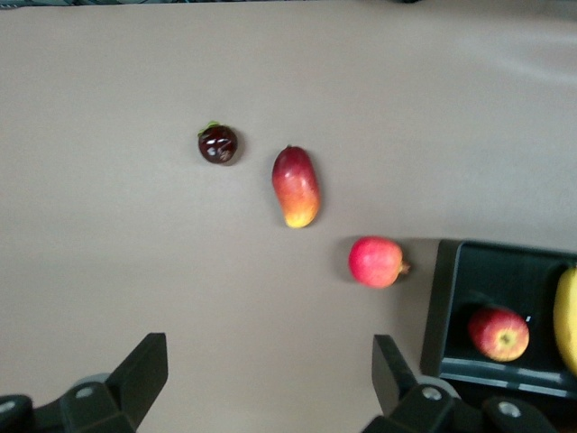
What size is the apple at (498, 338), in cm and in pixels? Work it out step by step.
Real size: about 7.6 cm
Opposite edges: (498, 307), (498, 361)
Apparent size = 361 - 307 = 54 px
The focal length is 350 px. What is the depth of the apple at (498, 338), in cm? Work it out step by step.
Depth = focal length * real size / apparent size = 350 * 7.6 / 54 = 49.3 cm
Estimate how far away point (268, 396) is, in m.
0.592
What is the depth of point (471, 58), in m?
0.524
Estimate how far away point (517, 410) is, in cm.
9.4
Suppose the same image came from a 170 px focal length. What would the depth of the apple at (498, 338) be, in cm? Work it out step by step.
Depth = focal length * real size / apparent size = 170 * 7.6 / 54 = 23.9 cm
